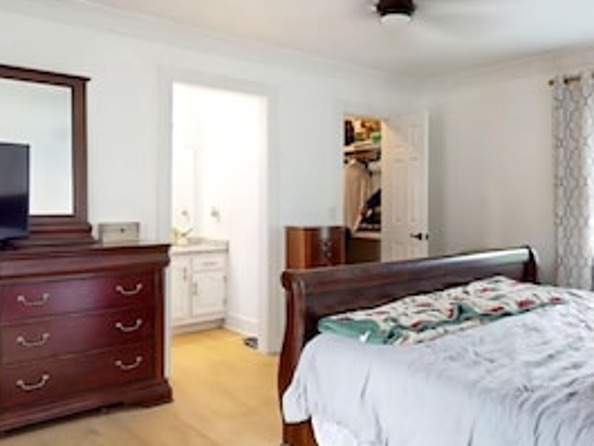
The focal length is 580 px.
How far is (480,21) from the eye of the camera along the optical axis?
11.8ft

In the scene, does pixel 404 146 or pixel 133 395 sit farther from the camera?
pixel 404 146

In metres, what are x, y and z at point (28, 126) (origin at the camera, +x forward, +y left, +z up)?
(3.59, 1.54, 0.58)

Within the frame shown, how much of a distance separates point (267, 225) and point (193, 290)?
3.99 feet

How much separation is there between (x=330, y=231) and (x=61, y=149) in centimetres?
199

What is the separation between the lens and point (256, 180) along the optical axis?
482cm

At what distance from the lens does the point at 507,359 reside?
2.05m

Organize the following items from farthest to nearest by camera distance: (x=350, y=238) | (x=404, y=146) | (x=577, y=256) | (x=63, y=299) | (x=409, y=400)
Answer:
(x=350, y=238)
(x=404, y=146)
(x=577, y=256)
(x=63, y=299)
(x=409, y=400)

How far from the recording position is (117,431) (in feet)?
10.9

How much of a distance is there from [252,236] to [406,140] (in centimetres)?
166

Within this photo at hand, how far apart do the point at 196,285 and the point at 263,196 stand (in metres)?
1.27

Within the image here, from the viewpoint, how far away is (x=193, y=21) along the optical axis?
388 cm

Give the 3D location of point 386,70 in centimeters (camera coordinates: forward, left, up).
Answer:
(510, -84, 139)

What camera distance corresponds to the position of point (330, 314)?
8.66 ft

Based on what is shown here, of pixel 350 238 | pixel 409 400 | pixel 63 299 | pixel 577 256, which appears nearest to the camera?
pixel 409 400

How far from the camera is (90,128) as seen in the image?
380 centimetres

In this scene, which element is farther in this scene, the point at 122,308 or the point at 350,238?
the point at 350,238

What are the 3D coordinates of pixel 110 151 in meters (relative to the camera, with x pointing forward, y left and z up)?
(3.88, 1.16, 0.47)

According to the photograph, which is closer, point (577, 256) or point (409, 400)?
point (409, 400)

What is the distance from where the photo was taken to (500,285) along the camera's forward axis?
10.2ft

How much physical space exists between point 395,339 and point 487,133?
322cm

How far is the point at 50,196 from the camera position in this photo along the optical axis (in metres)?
3.67

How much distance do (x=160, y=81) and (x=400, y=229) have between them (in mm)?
2508
